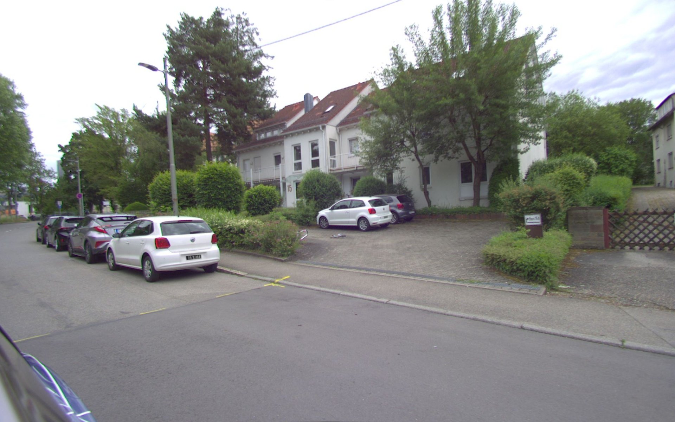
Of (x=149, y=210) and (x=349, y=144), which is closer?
(x=149, y=210)

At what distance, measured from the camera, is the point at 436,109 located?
708 inches

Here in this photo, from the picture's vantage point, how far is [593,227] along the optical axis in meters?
7.94

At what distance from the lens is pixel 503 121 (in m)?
17.8

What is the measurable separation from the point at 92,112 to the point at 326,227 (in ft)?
176

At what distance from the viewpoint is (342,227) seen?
10011 mm

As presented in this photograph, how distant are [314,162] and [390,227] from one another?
10.1m

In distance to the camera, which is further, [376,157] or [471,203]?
[376,157]

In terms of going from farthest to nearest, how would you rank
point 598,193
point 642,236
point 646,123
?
point 646,123, point 598,193, point 642,236

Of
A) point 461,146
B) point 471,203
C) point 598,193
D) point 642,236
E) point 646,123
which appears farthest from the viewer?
point 646,123

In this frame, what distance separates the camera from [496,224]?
7.76 m

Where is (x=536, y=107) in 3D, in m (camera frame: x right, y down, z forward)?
(9.15, -4.46, 15.71)

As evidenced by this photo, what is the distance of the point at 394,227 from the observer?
9555 millimetres

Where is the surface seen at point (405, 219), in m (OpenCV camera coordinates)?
(2.24, 0.30, 10.77)

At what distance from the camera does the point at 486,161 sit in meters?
18.5

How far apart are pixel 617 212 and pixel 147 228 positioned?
1218 cm

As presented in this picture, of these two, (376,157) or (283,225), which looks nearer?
(283,225)

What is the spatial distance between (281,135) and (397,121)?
14002 millimetres

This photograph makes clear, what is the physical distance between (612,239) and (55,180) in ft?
315

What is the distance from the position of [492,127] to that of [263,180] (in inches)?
470

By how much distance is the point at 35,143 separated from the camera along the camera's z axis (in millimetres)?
79235

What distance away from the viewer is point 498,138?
59.2ft

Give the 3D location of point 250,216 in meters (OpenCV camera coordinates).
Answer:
(-2.68, 0.22, 11.46)
